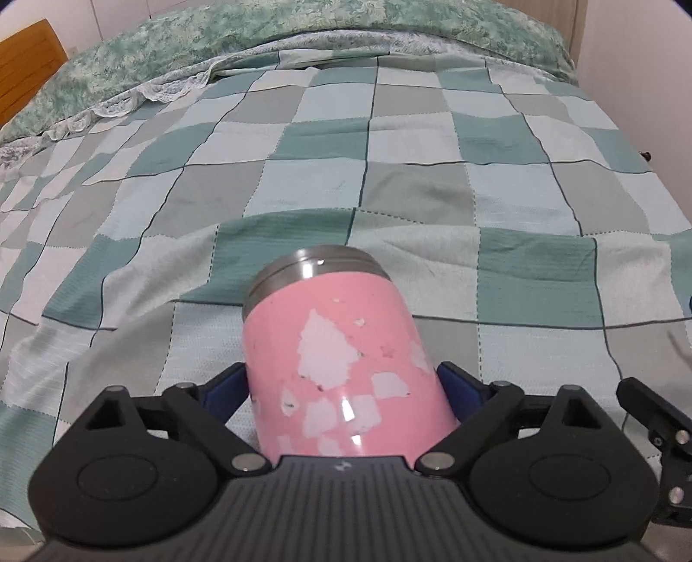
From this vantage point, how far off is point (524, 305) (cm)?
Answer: approximately 19.1 cm
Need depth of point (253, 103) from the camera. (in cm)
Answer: approximately 39.5 cm
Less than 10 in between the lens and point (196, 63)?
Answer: no
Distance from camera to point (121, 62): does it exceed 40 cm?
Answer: yes
